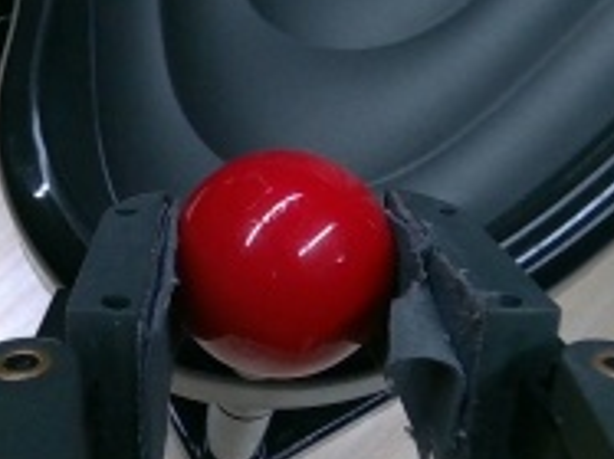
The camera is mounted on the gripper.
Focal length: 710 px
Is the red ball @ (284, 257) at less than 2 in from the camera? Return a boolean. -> false
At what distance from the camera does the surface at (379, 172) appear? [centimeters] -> 14.7 cm
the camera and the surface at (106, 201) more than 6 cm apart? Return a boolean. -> true
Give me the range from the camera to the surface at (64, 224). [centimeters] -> 10.9 cm
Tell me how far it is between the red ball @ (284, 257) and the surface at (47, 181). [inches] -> 1.8 in
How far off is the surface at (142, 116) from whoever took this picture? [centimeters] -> 13.4 cm
